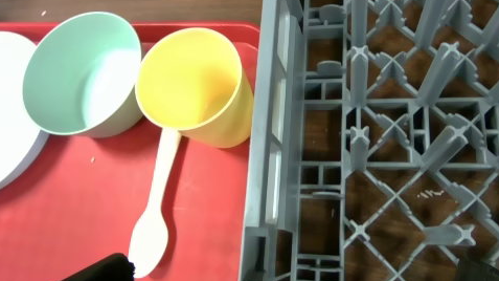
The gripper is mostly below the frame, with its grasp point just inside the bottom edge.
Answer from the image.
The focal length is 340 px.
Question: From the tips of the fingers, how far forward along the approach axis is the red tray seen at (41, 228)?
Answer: 182 mm

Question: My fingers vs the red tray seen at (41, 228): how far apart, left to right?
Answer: left: 237 mm

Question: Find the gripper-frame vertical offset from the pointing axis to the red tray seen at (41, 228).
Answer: down: 129 mm

